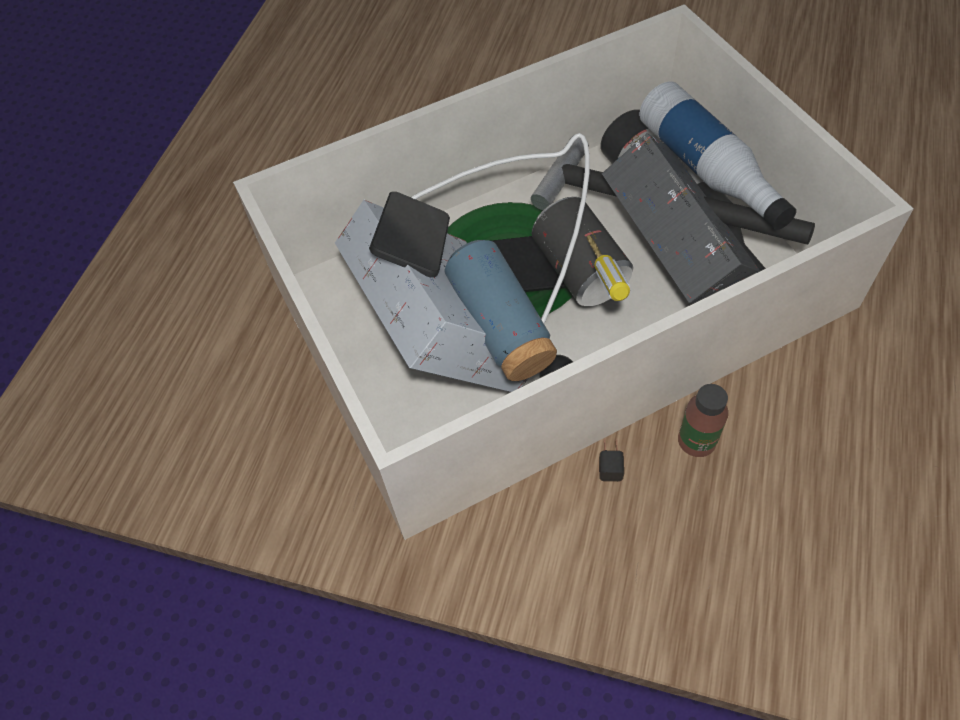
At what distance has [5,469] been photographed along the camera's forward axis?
3.107 ft

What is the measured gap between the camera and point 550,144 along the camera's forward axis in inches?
44.10

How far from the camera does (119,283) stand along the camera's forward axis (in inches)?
42.70

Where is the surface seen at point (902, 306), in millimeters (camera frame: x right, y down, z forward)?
(502, -64, 1001)

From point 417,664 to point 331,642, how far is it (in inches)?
6.25

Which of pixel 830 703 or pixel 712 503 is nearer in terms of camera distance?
pixel 830 703

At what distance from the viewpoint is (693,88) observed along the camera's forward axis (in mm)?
1099

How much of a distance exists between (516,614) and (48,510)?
1.707 feet

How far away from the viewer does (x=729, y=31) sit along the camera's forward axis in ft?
4.23

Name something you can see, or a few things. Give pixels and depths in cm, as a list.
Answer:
- charger (611,464): 88.2 cm

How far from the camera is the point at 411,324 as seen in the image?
0.81 meters

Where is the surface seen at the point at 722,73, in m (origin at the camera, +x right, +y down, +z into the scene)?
(0.296, -0.350, 1.030)

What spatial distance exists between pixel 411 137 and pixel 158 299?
383mm

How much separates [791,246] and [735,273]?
0.18 meters

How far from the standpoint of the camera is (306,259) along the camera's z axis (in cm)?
106.3

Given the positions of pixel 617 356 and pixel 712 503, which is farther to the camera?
pixel 712 503

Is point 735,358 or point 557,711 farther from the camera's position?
point 557,711

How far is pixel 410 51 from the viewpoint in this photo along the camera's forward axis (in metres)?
1.30
